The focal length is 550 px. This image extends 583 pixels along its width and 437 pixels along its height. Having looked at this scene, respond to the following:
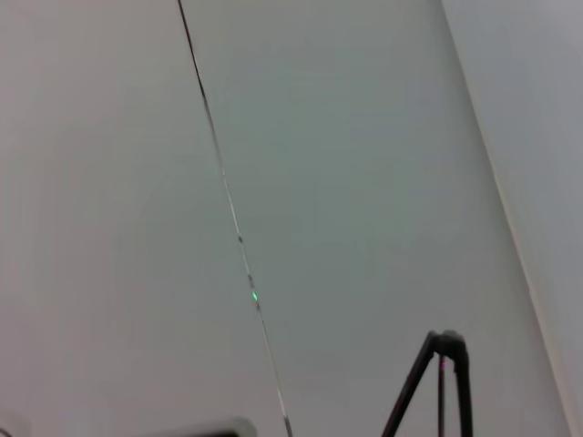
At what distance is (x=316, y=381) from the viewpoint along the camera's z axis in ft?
2.511

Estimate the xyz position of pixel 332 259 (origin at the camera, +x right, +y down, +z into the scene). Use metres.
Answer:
(0.048, 0.057, 0.776)

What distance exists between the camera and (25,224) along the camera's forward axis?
0.744 m

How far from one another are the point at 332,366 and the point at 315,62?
42.9 cm

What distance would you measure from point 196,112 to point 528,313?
0.551 m

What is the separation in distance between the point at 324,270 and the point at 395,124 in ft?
0.766

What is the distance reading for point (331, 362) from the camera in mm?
769

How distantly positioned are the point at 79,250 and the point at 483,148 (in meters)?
0.580

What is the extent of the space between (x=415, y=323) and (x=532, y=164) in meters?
0.265

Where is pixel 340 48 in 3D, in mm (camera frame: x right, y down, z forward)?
(60, -244, 789)

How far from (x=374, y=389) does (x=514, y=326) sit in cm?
21.9

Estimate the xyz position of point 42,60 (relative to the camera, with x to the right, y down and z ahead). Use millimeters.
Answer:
(-347, -217, 756)

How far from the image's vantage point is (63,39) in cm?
76.0

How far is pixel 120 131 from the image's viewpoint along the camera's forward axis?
760 mm

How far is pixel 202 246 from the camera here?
0.761 m

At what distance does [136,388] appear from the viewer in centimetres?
74.2

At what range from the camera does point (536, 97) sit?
67.6 cm

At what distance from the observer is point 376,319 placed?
778 mm
